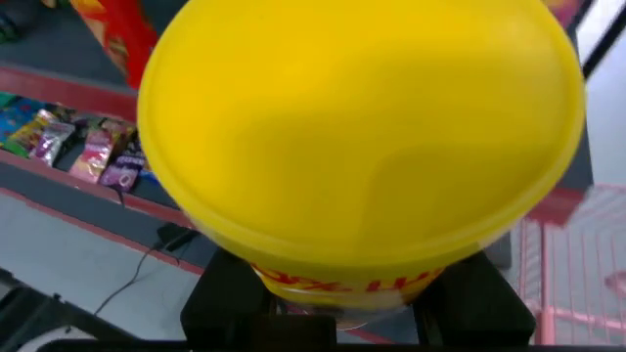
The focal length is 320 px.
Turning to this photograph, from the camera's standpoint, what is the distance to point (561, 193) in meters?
0.29

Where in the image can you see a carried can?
[362, 147]

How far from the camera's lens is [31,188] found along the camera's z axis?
1.43 metres

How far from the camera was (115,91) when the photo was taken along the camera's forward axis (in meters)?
0.44

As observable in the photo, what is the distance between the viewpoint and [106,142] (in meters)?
0.94

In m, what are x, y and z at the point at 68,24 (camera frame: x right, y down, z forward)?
(-0.437, -0.274, 0.583)

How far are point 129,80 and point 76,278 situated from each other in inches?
48.51

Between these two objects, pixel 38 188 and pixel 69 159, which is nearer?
pixel 69 159

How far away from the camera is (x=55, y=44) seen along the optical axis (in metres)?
0.54

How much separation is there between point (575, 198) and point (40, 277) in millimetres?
1723

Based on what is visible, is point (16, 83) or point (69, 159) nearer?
point (16, 83)

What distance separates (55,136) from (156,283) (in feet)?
2.02

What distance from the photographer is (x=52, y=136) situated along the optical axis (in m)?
1.01

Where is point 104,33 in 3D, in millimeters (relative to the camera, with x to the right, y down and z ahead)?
(-231, -160, 360)

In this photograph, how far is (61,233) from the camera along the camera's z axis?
1387mm

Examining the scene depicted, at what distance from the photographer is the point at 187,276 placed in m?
1.22

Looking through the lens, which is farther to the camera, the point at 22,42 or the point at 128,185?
the point at 128,185

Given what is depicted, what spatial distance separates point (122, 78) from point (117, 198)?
0.54 m
